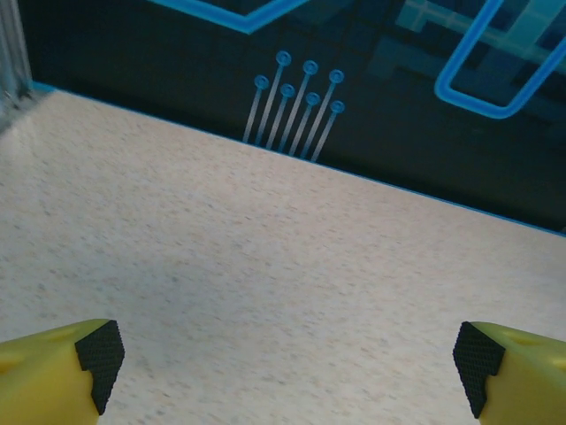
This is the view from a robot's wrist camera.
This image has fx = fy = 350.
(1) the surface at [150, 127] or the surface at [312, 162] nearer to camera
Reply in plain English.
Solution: The surface at [150, 127] is closest.
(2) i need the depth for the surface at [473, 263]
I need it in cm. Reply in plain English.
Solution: 47.4 cm.
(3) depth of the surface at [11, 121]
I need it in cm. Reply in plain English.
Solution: I'd say 40.1 cm.
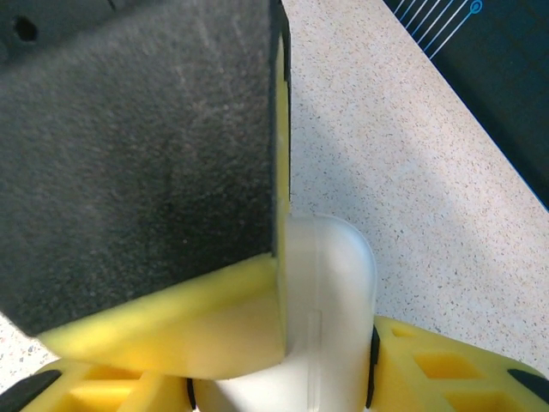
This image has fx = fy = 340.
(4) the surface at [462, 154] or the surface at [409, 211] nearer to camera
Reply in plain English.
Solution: The surface at [409, 211] is closest.
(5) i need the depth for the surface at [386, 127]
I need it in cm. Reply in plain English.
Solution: 44.8 cm.
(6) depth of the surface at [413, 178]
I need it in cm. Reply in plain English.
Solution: I'd say 42.3 cm.
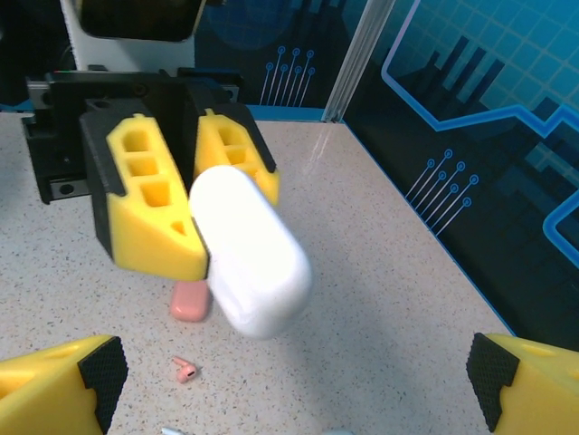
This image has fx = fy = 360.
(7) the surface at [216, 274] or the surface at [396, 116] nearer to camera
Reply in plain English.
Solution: The surface at [216, 274] is closest.
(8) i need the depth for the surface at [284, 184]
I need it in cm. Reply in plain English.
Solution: 66.5 cm.
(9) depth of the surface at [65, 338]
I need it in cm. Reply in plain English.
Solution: I'd say 37.6 cm.
